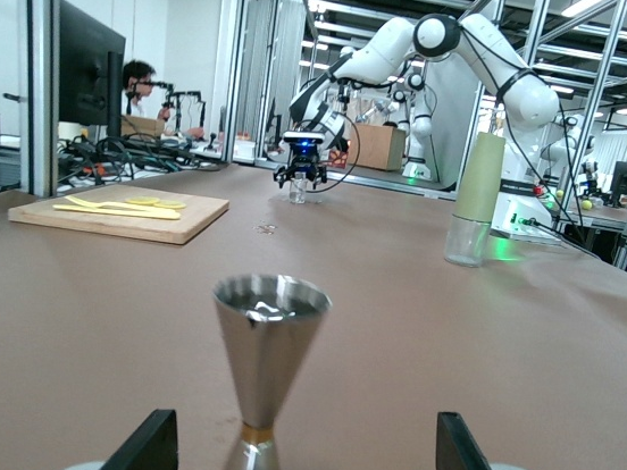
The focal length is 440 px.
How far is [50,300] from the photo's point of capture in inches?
15.96

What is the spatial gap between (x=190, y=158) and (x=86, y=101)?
42.2 cm

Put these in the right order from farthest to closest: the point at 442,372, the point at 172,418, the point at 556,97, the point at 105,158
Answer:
the point at 105,158 > the point at 556,97 > the point at 442,372 > the point at 172,418

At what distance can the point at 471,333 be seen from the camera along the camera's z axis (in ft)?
1.537

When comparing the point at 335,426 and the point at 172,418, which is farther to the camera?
the point at 335,426

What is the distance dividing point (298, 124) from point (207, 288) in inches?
34.76

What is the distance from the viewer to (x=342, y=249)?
0.759m

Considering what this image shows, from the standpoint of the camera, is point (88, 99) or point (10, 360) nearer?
point (10, 360)

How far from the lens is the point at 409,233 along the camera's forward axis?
100.7 cm

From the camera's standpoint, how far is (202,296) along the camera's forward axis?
464mm

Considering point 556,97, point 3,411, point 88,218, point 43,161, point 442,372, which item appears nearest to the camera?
point 3,411

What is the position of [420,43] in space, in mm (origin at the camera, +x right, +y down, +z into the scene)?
(273, -485, 1118)

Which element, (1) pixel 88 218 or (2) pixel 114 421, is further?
(1) pixel 88 218

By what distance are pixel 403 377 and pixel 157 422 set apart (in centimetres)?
25.6

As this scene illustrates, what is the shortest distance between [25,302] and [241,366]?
0.314 m

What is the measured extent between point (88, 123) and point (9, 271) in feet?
3.679

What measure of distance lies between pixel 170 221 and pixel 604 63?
2516 mm

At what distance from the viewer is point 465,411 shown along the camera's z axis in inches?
12.44

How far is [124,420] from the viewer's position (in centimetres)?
26.0

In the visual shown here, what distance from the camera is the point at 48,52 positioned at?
721mm

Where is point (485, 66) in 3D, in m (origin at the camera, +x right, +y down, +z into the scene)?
(0.425, -0.415, 1.075)

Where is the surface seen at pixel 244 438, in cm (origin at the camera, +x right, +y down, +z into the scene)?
(-3.5, 10.3, 21.9)

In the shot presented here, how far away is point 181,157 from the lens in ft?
5.627
